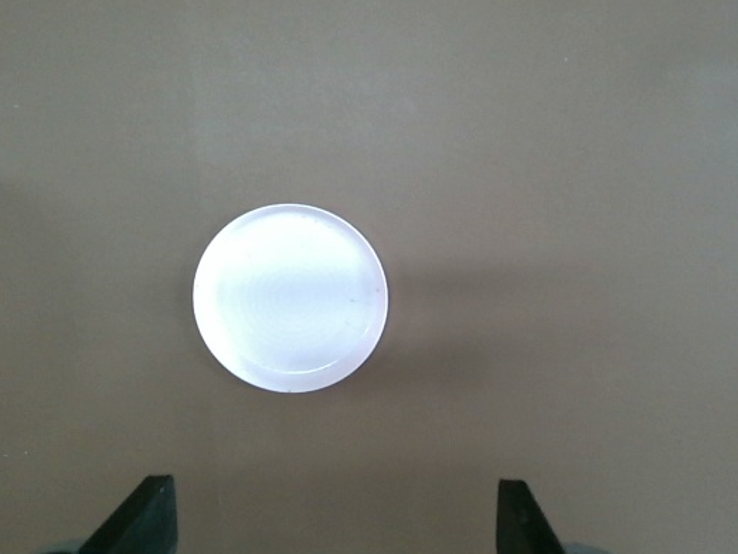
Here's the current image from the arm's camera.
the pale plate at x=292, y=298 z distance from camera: 21 inches
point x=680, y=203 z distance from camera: 21 inches
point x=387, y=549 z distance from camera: 23 inches
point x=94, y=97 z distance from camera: 20 inches
